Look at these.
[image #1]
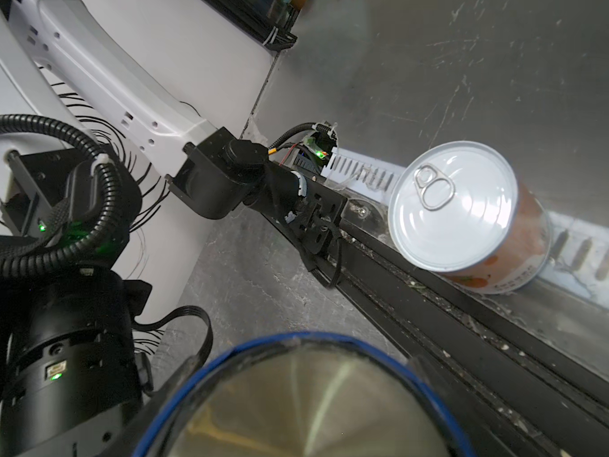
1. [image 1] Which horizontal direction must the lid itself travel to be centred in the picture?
left
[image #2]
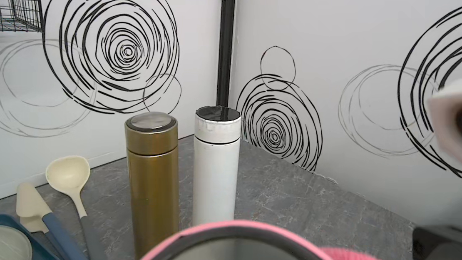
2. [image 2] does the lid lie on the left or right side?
left
